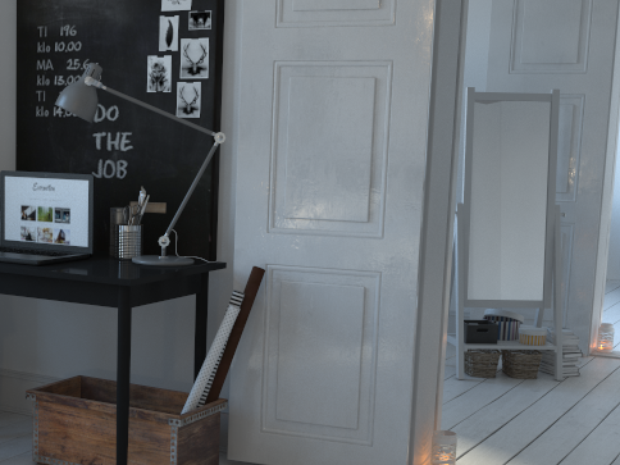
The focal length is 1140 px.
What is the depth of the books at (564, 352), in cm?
606.0
